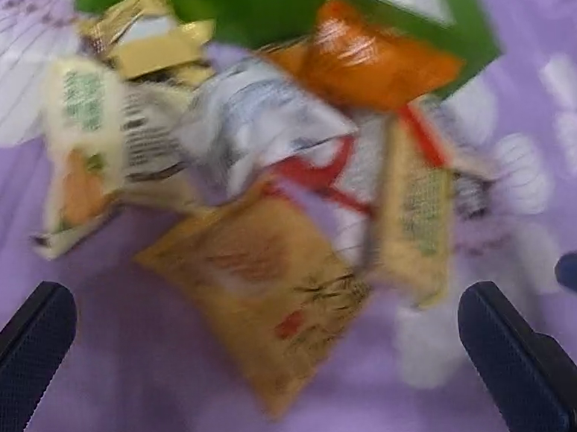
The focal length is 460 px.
- What camera-frame translation would place the tan packet at (273, 284) exactly where the orange bag at (370, 64) is (left/right, up/down, forward/back)? In millimetres, please. Roughly is fine.
- Right: 47 mm / up: 95 mm / forward: 33 mm
- Does the width of the tan packet fall short of 60 mm?
- No
